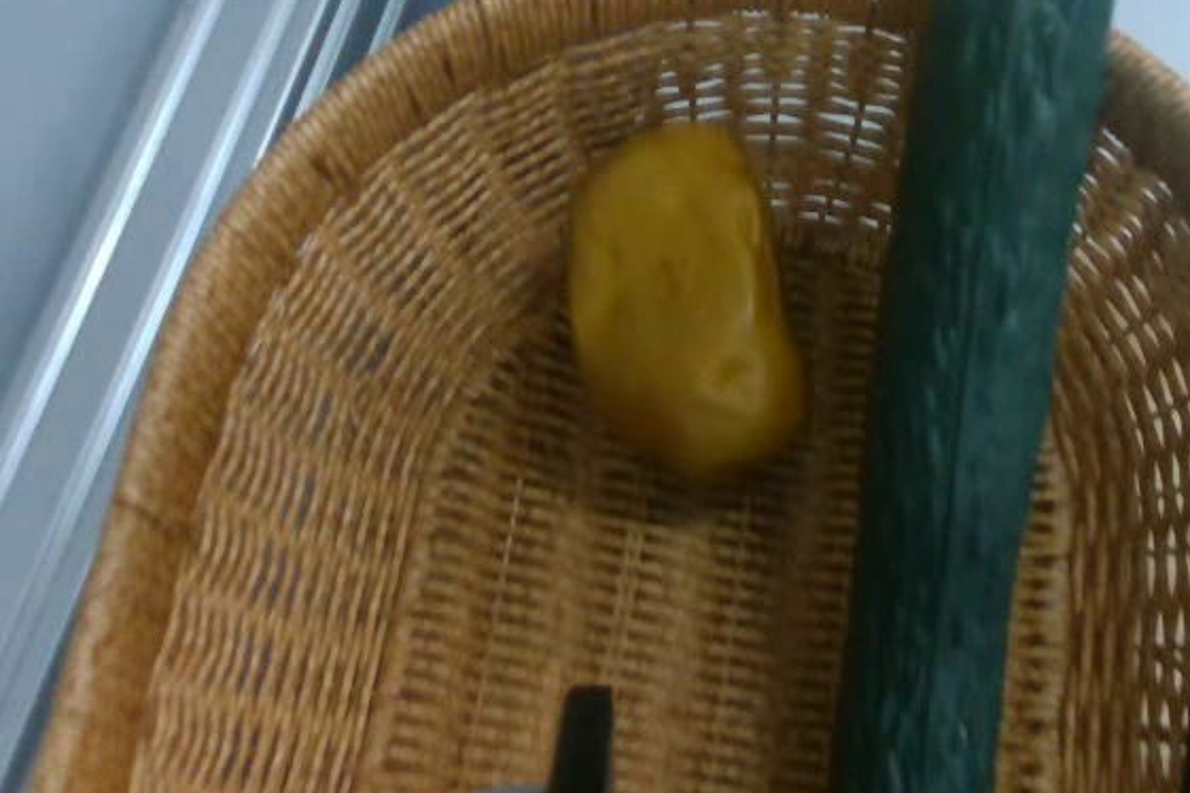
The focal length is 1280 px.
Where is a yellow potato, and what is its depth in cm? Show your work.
Position in the image: (681, 306)
Opposite edges: (640, 136), (713, 476)
Apparent size = sqrt((713 - 640)**2 + (476 - 136)**2) = 348 px
Real size ~ 8.9 cm
Depth = focal length * real size / apparent size = 1280 * 8.9 / 348 = 32.7 cm
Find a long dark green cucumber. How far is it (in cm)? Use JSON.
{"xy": [968, 456], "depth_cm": 26.8}
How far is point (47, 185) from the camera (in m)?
0.356
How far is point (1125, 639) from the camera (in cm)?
31.0
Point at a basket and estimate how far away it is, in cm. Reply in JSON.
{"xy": [274, 473], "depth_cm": 32.1}
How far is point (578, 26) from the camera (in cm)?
32.7
